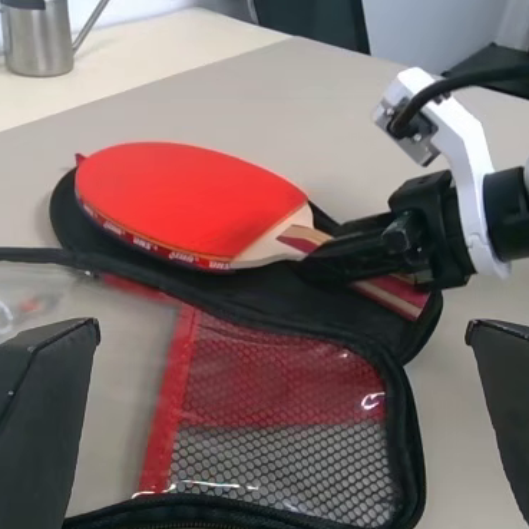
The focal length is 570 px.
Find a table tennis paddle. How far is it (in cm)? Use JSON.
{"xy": [202, 208], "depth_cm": 37.7}
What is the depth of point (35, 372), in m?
0.07
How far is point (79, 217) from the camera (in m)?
0.38
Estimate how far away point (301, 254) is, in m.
0.35
